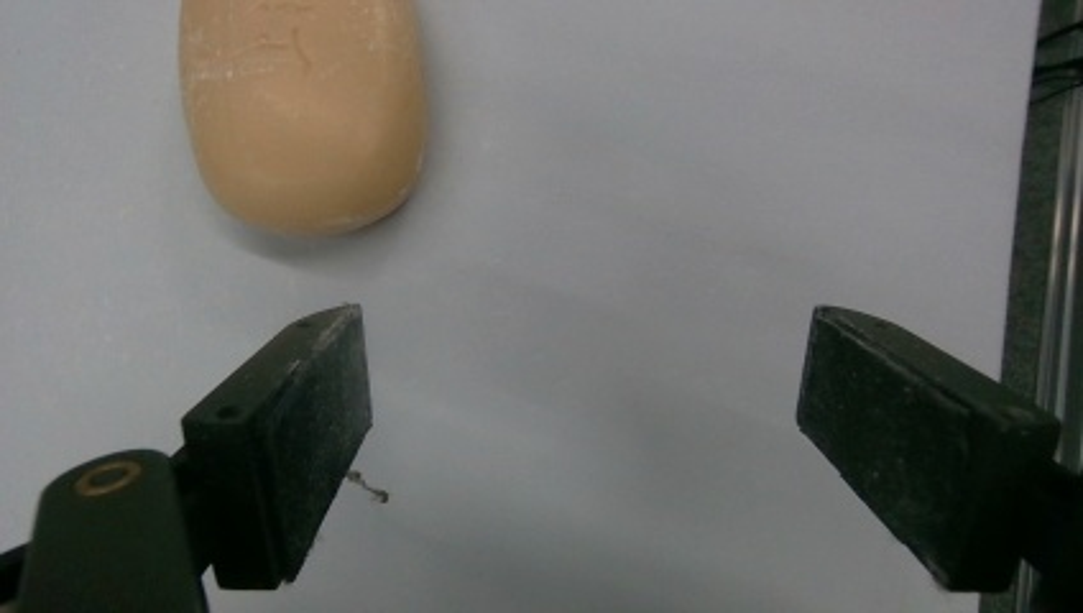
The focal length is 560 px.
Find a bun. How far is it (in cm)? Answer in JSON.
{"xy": [305, 108], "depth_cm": 12.2}
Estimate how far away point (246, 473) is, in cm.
6.2
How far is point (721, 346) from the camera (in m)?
0.14
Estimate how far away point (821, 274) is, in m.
0.14
